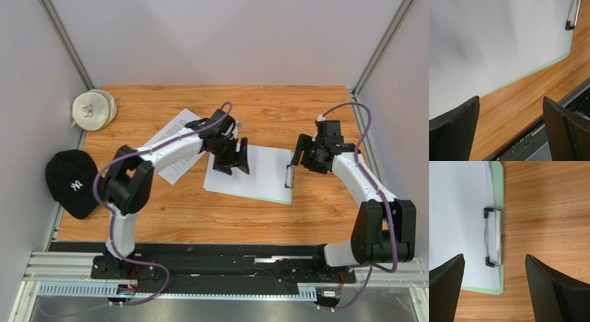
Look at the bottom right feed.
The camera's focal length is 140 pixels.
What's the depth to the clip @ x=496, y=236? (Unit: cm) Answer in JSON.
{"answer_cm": 22.4}
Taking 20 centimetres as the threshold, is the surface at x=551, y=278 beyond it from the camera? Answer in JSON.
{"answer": false}
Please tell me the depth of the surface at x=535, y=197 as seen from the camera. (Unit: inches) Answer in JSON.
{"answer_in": 7.8}
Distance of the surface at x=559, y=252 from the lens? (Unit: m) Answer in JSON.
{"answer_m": 0.221}
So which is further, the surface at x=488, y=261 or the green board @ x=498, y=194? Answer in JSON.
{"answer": "surface at x=488, y=261"}
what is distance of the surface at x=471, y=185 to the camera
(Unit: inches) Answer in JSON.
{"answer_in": 8.0}
